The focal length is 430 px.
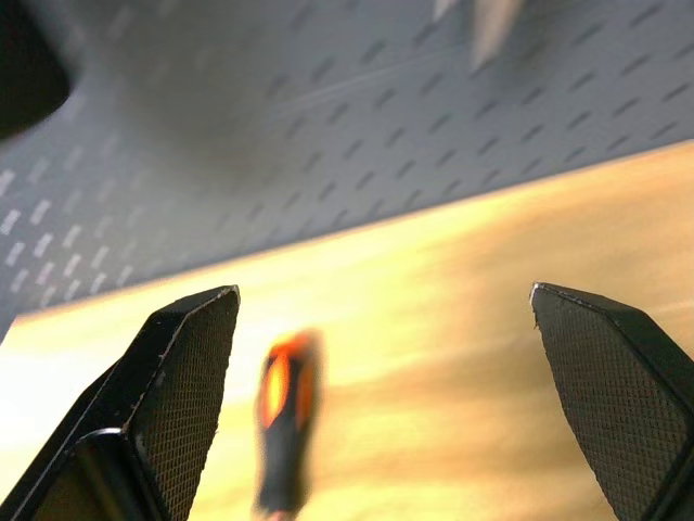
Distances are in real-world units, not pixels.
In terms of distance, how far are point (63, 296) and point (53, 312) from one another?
0.057ft

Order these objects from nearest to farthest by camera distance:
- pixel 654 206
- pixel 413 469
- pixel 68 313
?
pixel 413 469 < pixel 654 206 < pixel 68 313

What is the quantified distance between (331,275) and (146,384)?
0.777ft

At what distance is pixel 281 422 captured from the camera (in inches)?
9.06

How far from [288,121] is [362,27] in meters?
0.070

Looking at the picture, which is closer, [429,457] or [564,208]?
[429,457]

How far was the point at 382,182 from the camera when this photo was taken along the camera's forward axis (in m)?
0.301

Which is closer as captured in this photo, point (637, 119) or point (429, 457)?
point (429, 457)

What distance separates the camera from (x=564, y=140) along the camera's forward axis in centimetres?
27.7

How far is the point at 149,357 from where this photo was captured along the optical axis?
2.61 inches

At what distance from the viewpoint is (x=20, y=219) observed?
0.317 meters

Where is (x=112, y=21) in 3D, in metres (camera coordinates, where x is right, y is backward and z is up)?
(-0.114, -0.207, 0.117)

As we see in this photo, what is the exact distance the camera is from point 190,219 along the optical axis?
0.323 meters

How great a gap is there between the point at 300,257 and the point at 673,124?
261 mm

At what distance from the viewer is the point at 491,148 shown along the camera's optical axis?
11.00 inches

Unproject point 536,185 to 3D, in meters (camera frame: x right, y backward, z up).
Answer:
(0.128, -0.284, 0.051)

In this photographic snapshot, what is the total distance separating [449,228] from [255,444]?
0.181m

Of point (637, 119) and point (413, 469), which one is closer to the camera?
point (413, 469)

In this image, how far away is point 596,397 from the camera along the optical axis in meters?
0.077

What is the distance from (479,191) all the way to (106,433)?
0.957 ft

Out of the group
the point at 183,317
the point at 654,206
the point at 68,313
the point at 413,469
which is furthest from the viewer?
the point at 68,313

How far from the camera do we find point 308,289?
298mm

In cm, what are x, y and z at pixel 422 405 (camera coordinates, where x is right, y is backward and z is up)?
(4.2, -23.2, -7.9)
